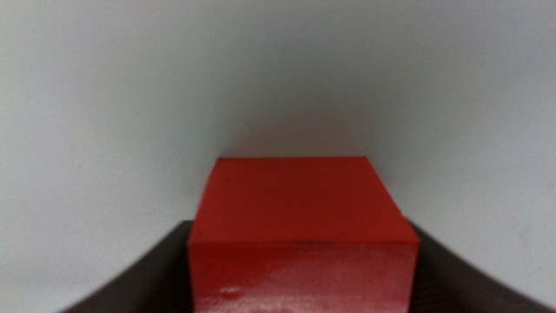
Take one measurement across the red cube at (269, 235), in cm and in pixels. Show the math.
Real span ≈ 5.2 cm
Edges: (190, 235), (415, 235)
Span in the image = 415 − 190 = 225 px
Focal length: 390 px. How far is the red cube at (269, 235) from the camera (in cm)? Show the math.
Distance = focal length × real span / span in the image = 390 × 5.2 / 225 = 9.0 cm
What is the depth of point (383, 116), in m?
0.12
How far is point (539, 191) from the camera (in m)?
0.14
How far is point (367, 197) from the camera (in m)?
0.10
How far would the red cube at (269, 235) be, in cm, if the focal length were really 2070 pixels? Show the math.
Distance = focal length × real span / span in the image = 2070 × 5.2 / 225 = 47.8 cm
